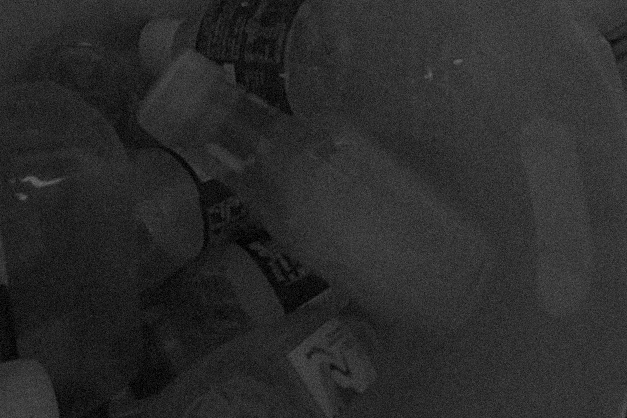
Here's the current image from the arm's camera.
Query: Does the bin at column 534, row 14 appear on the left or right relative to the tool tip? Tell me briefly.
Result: The bin at column 534, row 14 is positioned to the gripper's right.
